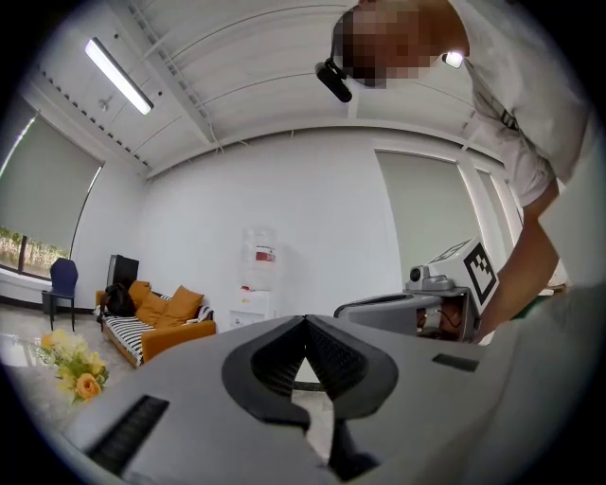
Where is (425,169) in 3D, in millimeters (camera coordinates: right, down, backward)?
(1648, -988, -1467)

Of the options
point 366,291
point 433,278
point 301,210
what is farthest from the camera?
point 301,210

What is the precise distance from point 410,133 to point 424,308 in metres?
2.658

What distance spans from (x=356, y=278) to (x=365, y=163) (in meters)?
1.269

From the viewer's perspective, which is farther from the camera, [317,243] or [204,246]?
[204,246]

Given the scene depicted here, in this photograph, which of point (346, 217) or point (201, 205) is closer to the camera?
point (346, 217)

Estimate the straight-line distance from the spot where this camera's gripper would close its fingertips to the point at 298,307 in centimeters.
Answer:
110.8

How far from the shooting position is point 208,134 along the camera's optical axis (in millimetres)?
1612

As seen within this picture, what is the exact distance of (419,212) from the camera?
1297 millimetres

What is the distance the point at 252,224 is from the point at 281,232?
0.336 m

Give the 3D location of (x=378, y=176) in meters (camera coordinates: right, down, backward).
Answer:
(0.800, -0.703, -1.363)

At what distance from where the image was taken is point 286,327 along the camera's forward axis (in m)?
0.086

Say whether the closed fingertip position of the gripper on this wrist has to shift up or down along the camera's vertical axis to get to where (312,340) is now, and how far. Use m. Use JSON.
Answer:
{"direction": "down", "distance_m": 0.019}

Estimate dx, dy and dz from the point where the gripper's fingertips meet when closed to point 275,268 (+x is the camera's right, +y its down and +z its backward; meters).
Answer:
(-0.232, 0.155, -0.974)

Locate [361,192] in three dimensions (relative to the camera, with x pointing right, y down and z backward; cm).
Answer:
(57.0, -49.0, -132.9)

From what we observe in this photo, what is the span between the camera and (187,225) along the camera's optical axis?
5.079 feet

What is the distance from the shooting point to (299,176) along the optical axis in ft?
4.862

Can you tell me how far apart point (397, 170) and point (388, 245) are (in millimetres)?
1071

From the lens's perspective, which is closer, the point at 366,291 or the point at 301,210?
the point at 366,291

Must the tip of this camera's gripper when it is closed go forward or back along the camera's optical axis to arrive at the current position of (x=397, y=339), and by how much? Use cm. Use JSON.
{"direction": "back", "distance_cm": 5.4}

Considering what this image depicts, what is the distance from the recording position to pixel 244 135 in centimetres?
168.0

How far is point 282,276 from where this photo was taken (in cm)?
119.7

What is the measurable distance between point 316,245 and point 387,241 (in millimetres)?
636

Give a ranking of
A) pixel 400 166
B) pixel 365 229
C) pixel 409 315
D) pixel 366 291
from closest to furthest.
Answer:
pixel 409 315, pixel 366 291, pixel 365 229, pixel 400 166

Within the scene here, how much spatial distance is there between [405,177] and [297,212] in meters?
1.408

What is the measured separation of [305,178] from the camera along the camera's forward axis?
146.3 cm

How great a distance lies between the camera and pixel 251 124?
166.9 cm
